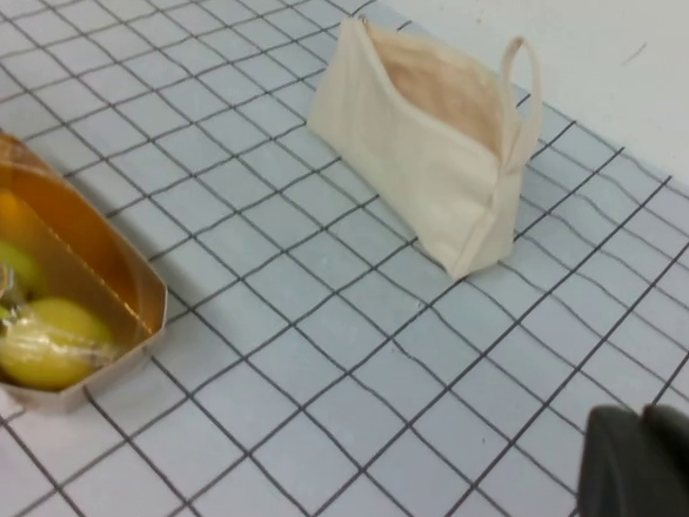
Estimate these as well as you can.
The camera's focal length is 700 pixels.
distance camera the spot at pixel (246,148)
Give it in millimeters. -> Around 541 mm.
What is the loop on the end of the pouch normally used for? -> Holding or hanging the pouch.
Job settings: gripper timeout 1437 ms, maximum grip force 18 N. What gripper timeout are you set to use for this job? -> 1437 ms
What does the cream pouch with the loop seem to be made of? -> It seems to be made of fabric, perhaps canvas.
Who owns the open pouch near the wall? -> I can't tell from the photo who owns it.
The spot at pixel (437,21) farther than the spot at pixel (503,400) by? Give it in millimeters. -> Around 243 mm.
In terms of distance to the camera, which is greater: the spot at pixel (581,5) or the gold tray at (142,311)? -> The spot at pixel (581,5).
